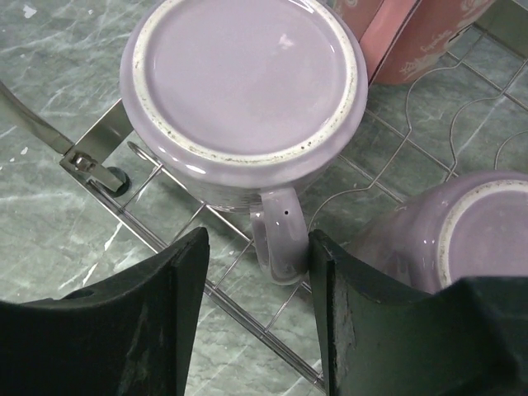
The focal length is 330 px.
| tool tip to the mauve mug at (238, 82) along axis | 3.3 centimetres |
